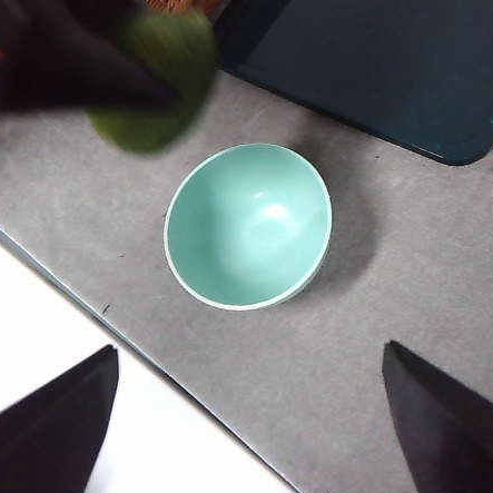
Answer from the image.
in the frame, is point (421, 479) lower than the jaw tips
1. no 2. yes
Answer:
2
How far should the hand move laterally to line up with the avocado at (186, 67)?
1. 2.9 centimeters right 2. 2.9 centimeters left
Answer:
2
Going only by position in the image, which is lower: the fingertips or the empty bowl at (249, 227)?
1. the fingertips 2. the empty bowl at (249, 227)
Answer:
1
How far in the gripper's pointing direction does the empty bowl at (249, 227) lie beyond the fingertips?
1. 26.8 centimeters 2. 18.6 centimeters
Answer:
1
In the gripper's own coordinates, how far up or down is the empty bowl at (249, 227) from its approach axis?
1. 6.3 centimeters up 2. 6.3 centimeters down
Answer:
2
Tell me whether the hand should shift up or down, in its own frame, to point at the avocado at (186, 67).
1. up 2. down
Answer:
1
